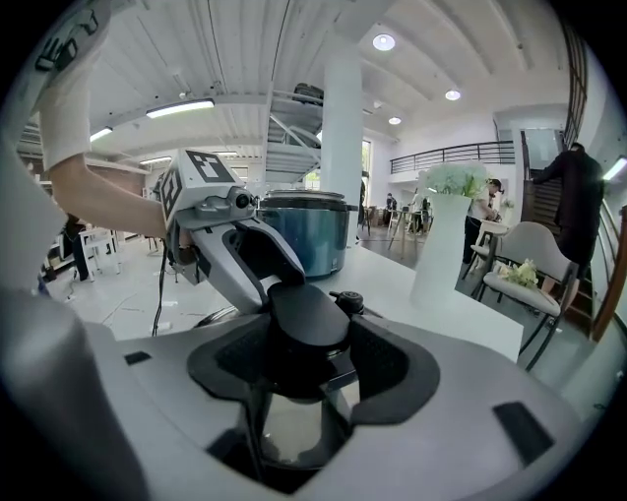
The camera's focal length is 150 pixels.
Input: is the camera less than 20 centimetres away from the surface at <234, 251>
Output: yep
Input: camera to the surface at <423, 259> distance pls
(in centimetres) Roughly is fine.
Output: roughly 28 centimetres
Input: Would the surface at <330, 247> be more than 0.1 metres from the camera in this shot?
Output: yep
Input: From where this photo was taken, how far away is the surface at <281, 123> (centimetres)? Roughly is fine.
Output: roughly 91 centimetres
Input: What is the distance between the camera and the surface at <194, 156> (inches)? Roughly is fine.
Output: roughly 5 inches
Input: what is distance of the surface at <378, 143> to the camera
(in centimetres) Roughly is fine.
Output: roughly 540 centimetres
